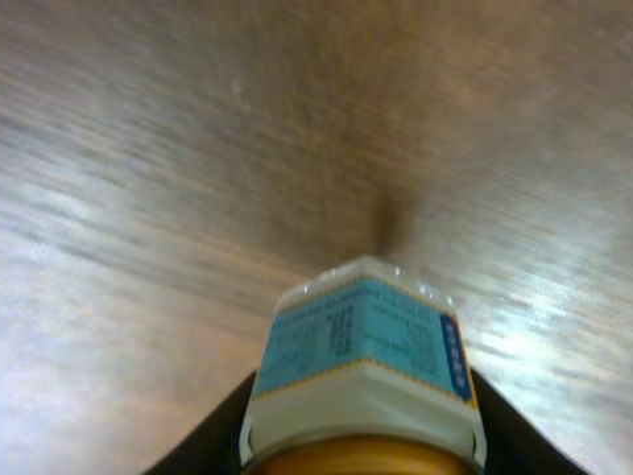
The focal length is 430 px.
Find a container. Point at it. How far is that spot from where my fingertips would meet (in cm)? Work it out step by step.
Where the fingertips would meet: pixel (363, 389), depth ~ 9.5 cm
Container: pixel (361, 408), depth ~ 6.1 cm
Forward = object depth - fingertip depth = 6.1 - 9.5 = -3.4 cm
Right of the fingertips ~ 0.0 cm
Down from the fingertips ~ -0.9 cm
Total distance = sqrt(forward**2 + right**2 + down**2) = sqrt((-3.4)**2 + 0.0**2 + (-0.9)**2) = 3.5 cm
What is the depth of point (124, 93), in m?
0.098
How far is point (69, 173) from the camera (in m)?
0.109
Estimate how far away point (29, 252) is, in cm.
12.3
